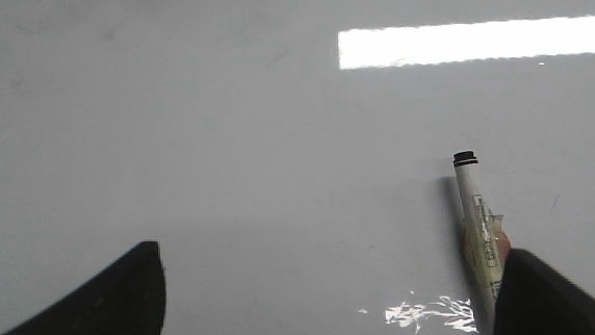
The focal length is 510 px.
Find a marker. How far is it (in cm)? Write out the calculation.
Position in the image: (484, 233)
Edge pixels: (465, 241), (504, 235)
Size in pixels = √((504 − 465)² + (241 − 235)²) = 39 px
Actual size ≈ 2.7 cm
Distance from the camera = focal length × actual size ÷ size in pixels = 510 × 2.7 ÷ 39 = 35.3 cm
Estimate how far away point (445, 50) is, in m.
0.38
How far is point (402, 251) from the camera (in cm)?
34.3
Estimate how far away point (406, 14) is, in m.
0.39
